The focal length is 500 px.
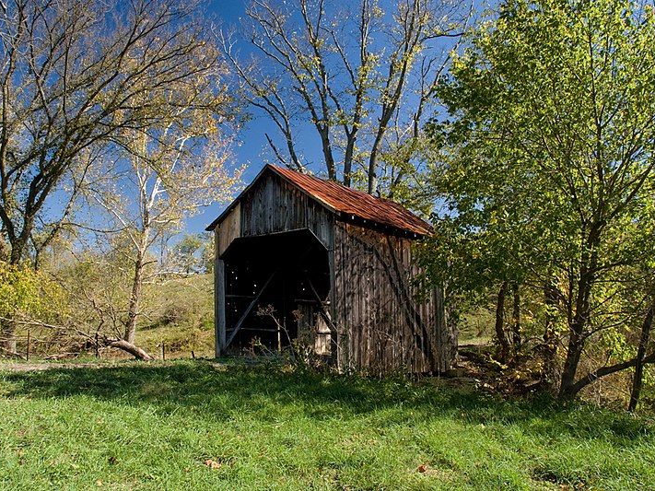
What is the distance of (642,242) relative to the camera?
735 centimetres

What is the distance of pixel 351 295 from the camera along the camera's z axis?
38.8 ft

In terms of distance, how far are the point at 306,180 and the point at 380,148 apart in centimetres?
1359

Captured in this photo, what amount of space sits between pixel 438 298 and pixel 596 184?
271 inches

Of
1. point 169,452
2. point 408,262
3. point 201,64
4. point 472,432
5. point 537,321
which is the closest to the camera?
point 169,452

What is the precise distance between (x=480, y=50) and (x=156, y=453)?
8860 millimetres

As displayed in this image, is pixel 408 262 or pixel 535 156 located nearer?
pixel 535 156

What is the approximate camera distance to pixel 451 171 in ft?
35.1

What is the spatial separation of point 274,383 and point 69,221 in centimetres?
1492

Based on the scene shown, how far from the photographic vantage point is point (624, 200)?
833 centimetres

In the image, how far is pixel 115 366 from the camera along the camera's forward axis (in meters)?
11.6

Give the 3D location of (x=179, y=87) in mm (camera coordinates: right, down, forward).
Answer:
(-5366, -5726, 18039)

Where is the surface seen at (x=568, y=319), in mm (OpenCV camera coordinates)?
(4192, 1283, 8898)

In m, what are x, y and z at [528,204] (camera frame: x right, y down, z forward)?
(3.49, -0.72, 8.88)

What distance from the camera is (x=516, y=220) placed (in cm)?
850

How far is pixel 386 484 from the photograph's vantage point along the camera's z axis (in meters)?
4.67

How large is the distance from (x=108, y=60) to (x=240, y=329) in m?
9.86

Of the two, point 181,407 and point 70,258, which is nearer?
point 181,407

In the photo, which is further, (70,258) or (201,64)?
(70,258)

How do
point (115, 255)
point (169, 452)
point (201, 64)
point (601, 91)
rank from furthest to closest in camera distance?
1. point (115, 255)
2. point (201, 64)
3. point (601, 91)
4. point (169, 452)

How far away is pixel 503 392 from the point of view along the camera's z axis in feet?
31.3

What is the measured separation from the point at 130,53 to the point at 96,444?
1520cm

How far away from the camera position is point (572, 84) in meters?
8.22
